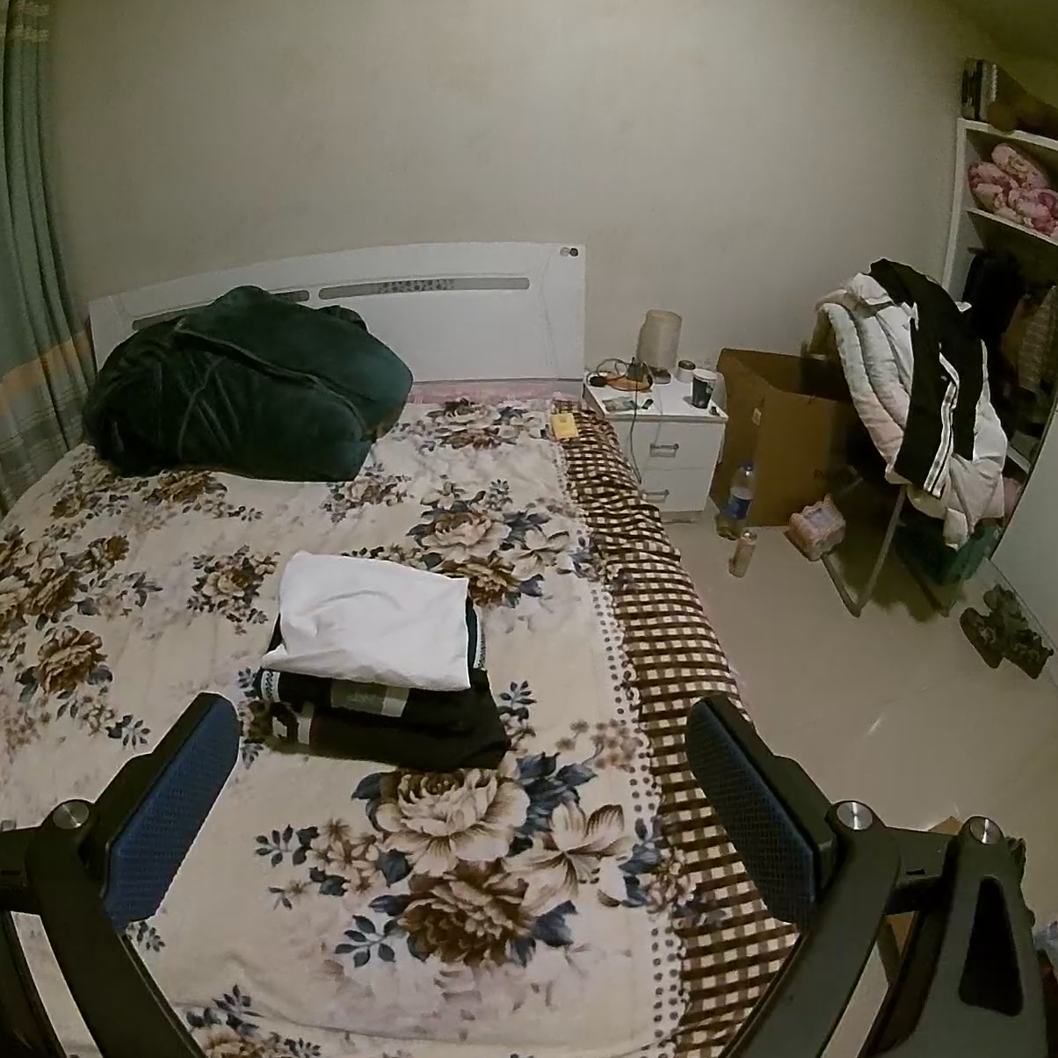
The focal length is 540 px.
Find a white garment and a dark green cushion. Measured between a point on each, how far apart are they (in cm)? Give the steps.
White garment: pixel (354, 619), depth ≈ 62.0 cm
Dark green cushion: pixel (256, 384), depth ≈ 111.8 cm
Gap across the image ≈ 56.4 cm
Depth gap = 111.8 − 62.0 = 49.8 cm
Total distance = √(gap across the image² + depth gap²) = √(56.4² + 49.8²) = 75.2 cm
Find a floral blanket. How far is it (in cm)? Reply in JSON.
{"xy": [559, 916], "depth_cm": 47.0}
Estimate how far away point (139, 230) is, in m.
1.201
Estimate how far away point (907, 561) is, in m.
1.529
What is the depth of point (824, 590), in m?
1.488
